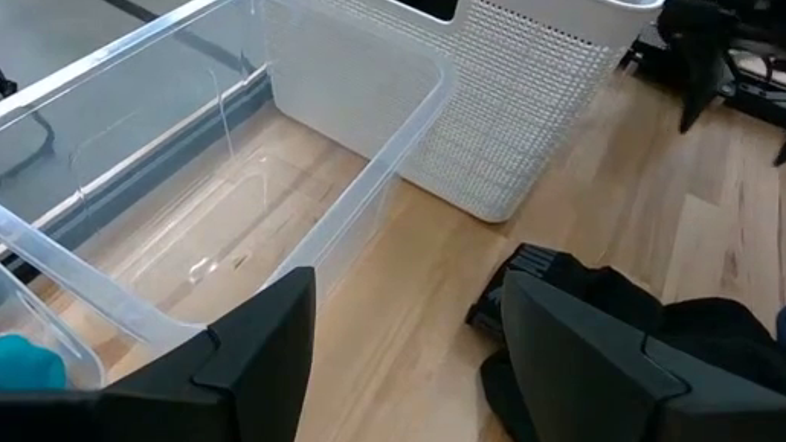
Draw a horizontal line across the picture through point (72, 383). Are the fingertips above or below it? above
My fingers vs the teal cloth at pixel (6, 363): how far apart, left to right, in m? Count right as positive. -0.23
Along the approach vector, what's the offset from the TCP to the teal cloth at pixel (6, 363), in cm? 15
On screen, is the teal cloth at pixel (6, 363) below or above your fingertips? below
